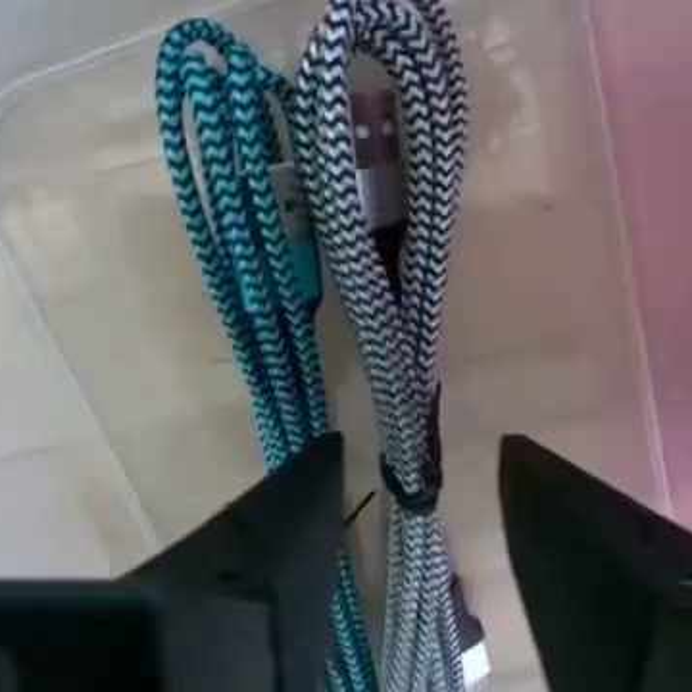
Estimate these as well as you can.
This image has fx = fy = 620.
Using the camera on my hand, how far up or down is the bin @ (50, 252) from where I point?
Up: 3.3cm
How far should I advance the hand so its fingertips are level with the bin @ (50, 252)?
2.2cm
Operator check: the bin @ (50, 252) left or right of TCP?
Left
